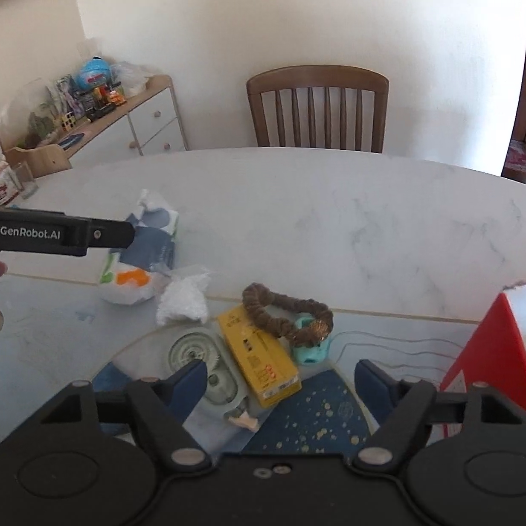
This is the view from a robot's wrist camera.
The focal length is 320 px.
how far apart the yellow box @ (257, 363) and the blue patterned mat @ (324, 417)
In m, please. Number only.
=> 0.061
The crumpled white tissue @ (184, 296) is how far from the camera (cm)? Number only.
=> 25.9
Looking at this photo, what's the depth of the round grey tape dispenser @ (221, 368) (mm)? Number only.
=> 224
